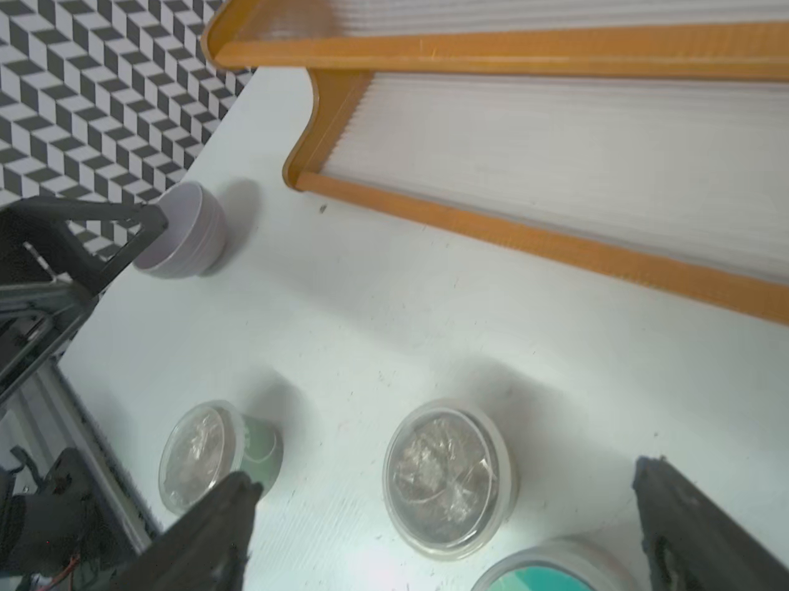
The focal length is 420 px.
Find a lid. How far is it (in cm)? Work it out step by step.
Position in the image: (203, 455)
Edges: (159, 484), (236, 421)
Span in the image = sqrt((236 - 159)^2 + (484 - 421)^2) = 99 px
True span ≈ 7.9 cm
Distance = focal length * true span / span in the image = 420 * 7.9 / 99 = 33.5 cm
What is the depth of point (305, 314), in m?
0.41
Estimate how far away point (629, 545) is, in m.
0.24
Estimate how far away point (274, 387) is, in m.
0.39
